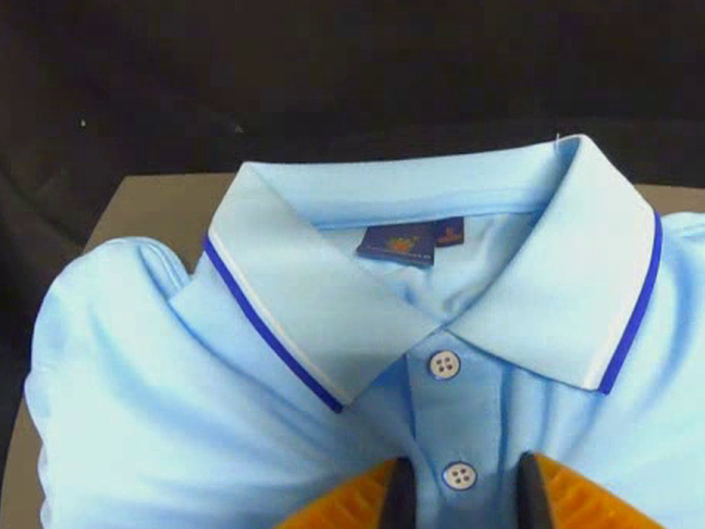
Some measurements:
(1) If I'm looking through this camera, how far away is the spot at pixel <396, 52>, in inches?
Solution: 23.5in
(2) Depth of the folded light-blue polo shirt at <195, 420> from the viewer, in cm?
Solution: 15.8cm
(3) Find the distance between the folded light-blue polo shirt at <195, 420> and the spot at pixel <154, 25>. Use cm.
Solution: 63.8cm
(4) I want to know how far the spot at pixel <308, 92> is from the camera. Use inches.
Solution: 26.5in
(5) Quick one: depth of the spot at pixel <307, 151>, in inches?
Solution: 30.6in
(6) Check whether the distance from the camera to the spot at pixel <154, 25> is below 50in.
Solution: yes
